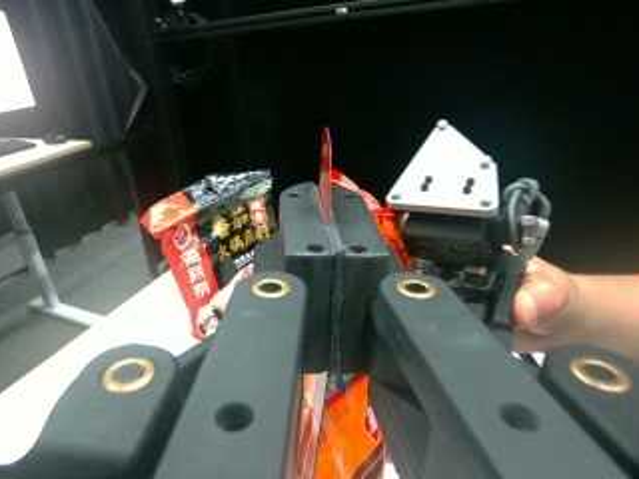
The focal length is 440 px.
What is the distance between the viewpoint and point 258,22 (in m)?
1.11

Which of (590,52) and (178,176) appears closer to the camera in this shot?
(590,52)

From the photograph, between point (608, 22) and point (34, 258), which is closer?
point (608, 22)

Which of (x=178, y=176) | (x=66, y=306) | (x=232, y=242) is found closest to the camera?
(x=232, y=242)

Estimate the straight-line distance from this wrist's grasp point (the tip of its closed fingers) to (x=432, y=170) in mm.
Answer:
153

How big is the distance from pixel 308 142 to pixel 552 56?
24.03 inches

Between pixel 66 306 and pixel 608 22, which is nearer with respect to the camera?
pixel 608 22

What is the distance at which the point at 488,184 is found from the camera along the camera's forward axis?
22.5 centimetres

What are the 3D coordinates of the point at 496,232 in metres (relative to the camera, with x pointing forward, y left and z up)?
(0.238, -0.094, 0.004)

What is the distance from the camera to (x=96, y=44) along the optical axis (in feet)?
7.83

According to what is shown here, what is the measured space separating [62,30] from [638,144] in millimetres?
2551

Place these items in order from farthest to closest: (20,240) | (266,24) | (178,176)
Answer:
(20,240) > (178,176) > (266,24)

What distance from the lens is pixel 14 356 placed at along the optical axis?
157.9cm

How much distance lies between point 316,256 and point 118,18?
62.01 inches

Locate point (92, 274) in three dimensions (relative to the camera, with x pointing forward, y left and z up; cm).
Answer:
(211.9, 115.2, -17.7)

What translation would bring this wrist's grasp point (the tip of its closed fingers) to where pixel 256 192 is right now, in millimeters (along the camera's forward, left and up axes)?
(374, 68, 48)

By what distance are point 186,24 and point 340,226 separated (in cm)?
141.9

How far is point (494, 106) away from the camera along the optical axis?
945 mm

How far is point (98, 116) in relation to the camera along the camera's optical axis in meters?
2.46

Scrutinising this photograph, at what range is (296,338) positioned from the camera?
0.07 meters

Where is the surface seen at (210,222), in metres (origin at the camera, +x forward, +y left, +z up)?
(0.461, 0.118, 0.018)

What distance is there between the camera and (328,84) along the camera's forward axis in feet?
3.69

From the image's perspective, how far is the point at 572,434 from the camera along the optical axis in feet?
0.16

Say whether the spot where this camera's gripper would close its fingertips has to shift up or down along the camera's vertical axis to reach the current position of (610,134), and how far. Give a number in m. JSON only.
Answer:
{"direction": "up", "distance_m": 0.197}

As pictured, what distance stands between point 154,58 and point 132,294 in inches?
41.62

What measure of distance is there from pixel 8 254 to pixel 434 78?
1701 millimetres

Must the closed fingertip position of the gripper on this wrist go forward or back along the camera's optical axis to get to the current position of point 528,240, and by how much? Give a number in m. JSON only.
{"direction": "forward", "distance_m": 0.133}
